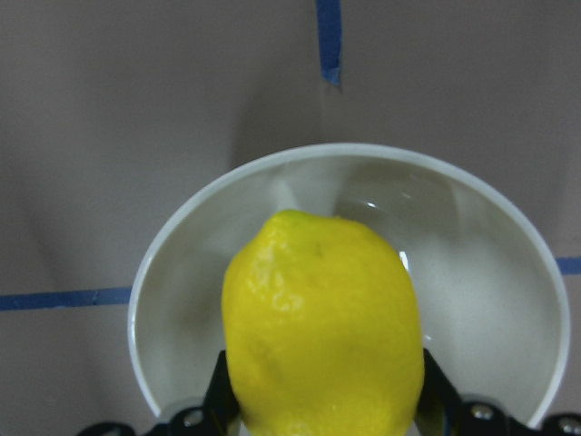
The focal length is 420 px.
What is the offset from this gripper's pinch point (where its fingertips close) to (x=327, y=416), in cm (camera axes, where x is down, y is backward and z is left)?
(-0.2, 4.2, 0.2)

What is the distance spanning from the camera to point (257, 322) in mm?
116

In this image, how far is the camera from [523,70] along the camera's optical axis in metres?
0.176

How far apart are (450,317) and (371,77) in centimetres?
11.7

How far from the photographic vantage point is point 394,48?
0.177 meters

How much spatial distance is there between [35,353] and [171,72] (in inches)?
7.41

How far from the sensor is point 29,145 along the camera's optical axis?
20.5 centimetres

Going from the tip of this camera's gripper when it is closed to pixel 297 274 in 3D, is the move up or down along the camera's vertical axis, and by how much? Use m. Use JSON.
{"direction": "up", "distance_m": 0.042}

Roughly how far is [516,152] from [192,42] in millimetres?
151

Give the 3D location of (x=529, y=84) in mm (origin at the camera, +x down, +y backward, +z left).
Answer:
(-56, -178, -100)

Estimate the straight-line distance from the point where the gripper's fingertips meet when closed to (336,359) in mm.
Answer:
48

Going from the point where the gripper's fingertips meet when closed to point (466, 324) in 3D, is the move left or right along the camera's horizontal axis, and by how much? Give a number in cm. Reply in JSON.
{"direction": "right", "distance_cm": 6.9}

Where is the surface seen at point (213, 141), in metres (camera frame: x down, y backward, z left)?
(-0.036, -0.197, 0.037)

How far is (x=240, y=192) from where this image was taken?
162mm

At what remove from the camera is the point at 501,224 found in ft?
0.461

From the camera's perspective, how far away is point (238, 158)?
0.199 meters

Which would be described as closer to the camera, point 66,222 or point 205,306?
point 205,306

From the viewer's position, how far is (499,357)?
0.174m

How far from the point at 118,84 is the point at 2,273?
0.425ft

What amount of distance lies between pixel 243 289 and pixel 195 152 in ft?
0.329

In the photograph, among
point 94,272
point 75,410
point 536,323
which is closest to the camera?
point 536,323

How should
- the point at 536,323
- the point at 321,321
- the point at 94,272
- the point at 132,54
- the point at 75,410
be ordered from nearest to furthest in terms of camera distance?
the point at 321,321 → the point at 536,323 → the point at 132,54 → the point at 94,272 → the point at 75,410

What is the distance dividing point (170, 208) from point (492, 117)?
6.13 inches

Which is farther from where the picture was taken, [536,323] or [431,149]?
[431,149]

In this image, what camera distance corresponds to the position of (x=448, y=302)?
0.658ft

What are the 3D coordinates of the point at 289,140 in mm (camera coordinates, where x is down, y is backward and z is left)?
(-36, -194, 2)

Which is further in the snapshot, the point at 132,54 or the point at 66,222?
the point at 66,222
